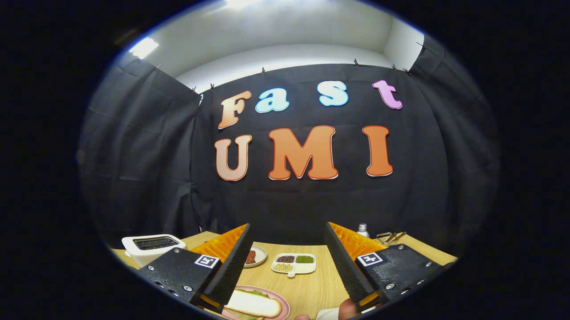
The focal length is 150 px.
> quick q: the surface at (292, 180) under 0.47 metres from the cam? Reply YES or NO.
NO
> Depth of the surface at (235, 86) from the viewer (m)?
approximately 1.053 metres
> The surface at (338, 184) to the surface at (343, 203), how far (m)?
approximately 0.117 metres
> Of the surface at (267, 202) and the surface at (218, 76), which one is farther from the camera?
the surface at (218, 76)
